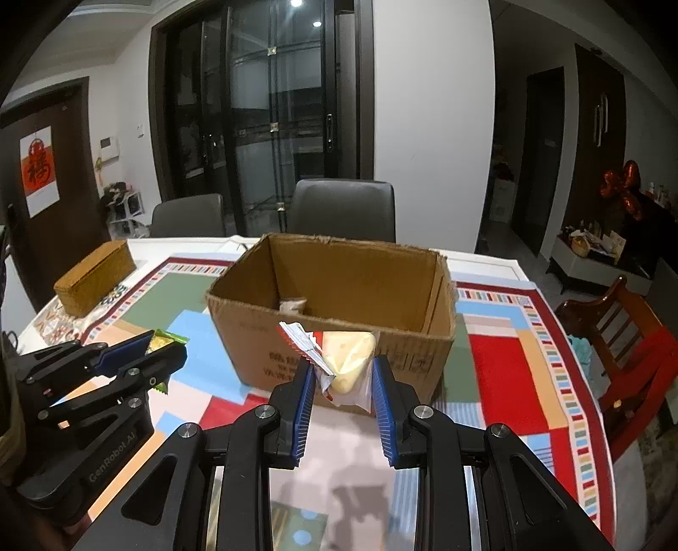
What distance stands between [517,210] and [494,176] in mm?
527

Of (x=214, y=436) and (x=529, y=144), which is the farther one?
(x=529, y=144)

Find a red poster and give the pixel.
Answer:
[37, 169]

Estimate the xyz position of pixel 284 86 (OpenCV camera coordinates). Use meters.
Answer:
(-0.331, -1.166, 1.119)

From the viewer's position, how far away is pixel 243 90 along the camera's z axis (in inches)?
45.31

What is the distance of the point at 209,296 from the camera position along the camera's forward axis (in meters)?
0.23

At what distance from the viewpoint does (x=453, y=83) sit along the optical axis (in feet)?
2.83

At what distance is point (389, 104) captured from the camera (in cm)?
100.6

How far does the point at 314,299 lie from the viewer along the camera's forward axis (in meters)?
0.39

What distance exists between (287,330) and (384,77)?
1.33 metres

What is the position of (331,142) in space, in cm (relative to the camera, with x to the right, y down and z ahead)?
(-6.2, -81.3, 125.7)

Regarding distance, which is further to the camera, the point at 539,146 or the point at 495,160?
the point at 495,160

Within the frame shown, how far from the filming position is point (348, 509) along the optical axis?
0.19m

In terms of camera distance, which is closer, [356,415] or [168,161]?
[356,415]

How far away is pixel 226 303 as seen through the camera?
22.5 cm

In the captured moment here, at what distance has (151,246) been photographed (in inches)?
29.29

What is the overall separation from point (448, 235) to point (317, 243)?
3.934ft

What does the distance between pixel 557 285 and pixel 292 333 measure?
8.452 ft
